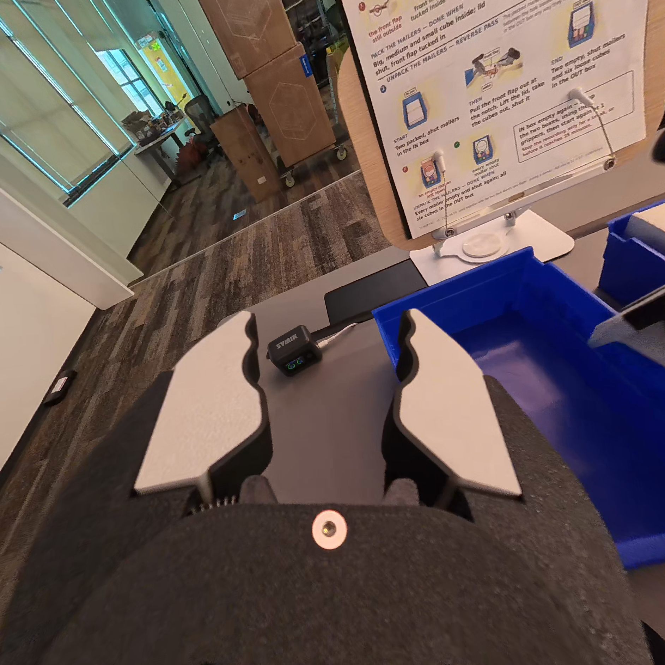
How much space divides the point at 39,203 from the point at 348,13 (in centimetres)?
342.9

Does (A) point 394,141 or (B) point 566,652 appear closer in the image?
(B) point 566,652

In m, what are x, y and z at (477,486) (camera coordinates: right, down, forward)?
(0.031, 0.033, 0.060)

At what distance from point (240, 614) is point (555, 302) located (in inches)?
16.11

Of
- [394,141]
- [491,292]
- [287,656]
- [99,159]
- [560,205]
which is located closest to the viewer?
[287,656]

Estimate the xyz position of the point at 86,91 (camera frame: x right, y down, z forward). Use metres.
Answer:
(-3.519, -3.441, 4.057)

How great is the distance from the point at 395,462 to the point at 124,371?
2.521m

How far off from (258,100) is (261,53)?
287mm

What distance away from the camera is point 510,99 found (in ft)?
1.029

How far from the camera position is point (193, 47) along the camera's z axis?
445.8cm

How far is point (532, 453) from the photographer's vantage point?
67mm

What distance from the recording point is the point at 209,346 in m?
0.100

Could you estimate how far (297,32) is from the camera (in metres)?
4.297

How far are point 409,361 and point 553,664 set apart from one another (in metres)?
0.069

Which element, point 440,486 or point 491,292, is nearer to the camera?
point 440,486

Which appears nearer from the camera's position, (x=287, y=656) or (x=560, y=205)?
(x=287, y=656)

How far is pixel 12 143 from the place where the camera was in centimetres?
279.4

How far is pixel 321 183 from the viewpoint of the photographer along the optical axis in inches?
108.57

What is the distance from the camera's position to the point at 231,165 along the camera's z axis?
14.925 feet

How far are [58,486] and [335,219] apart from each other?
2.441m

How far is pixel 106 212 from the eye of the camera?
136.23 inches

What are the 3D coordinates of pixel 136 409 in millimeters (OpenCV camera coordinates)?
(-52, 21, 76)

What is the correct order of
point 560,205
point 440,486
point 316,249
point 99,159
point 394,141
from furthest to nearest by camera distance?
point 99,159, point 316,249, point 560,205, point 394,141, point 440,486
